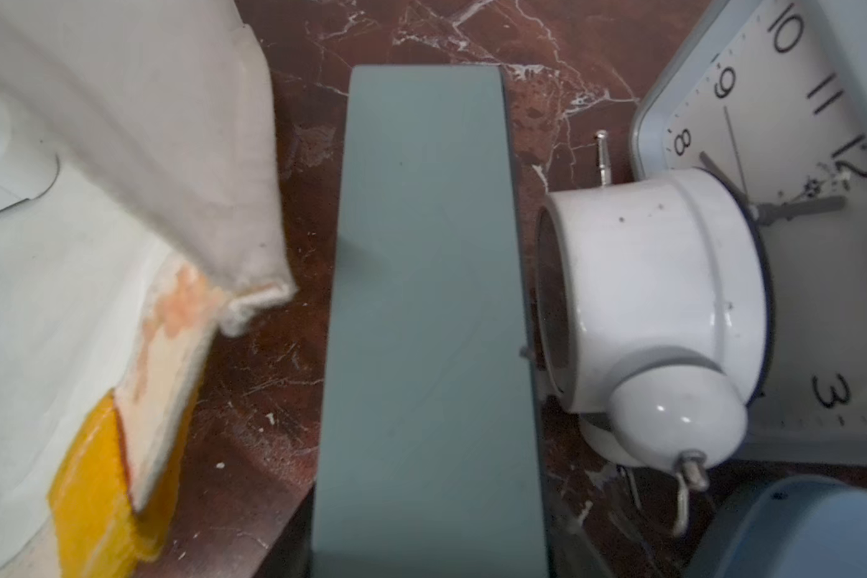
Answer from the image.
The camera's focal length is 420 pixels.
[request] What's the approach-axis offset to the grey square analogue clock @ 813,193 from the fingertips?
[reply] 6.0 cm
[request] From the wrist camera, does the white twin-bell clock @ 652,297 show up left or right of the gripper?
[reply] right
[request] How far laterally do the gripper fingers have to travel to be aligned with the grey square analogue clock @ 813,193?
[reply] right 11.6 cm
[request] depth from camera for the white twin-bell clock @ 652,297
[reply] 11.6 cm
[request] How far from the camera would you say the grey-green slab-shaped alarm clock @ 419,303 is?
[reply] 8.6 cm
[request] Could you tell me the side and height adjustment to line the gripper up with the grey-green slab-shaped alarm clock @ 419,303?
[reply] left 0.2 cm, then up 4.2 cm
